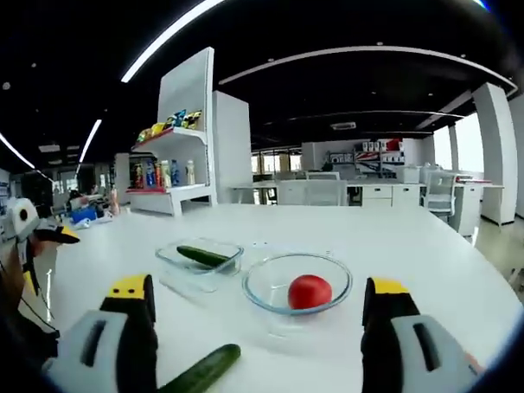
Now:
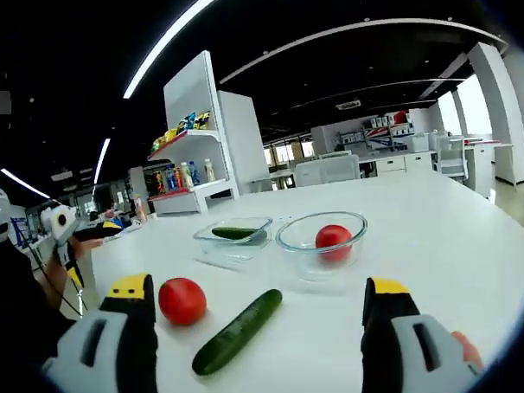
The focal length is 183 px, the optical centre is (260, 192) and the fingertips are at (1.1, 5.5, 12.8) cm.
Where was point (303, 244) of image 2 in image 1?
[274, 287]
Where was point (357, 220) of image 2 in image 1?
[341, 272]
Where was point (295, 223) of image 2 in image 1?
[268, 263]
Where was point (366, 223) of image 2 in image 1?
[351, 280]
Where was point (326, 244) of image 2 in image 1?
[300, 303]
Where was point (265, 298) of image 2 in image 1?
[221, 354]
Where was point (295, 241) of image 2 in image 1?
[265, 285]
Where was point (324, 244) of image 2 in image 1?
[298, 301]
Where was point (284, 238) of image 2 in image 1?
[251, 286]
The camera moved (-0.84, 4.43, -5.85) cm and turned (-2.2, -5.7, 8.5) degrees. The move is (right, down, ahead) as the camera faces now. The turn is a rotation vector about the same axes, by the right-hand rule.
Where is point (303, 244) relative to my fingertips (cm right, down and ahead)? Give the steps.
In image 1: (274, 287)
Lens distortion: too large to triangulate
Estimated depth ≈ 36.3 cm
Right of the camera ≈ 9.1 cm
Down from the camera ≈ 11.0 cm
Offset = (right, down, depth) - fingertips = (9.1, 11.0, 36.3) - (1.1, 5.5, 12.8) = (8.0, 5.5, 23.5) cm
Between the fingers? no
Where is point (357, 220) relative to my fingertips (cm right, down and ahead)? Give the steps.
In image 1: (341, 272)
Lens distortion: too large to triangulate
Estimated depth ≈ 30.1 cm
Right of the camera ≈ 17.9 cm
Down from the camera ≈ 5.2 cm
Offset = (right, down, depth) - fingertips = (17.9, 5.2, 30.1) - (1.1, 5.5, 12.8) = (16.8, -0.3, 17.3) cm
Between the fingers? no
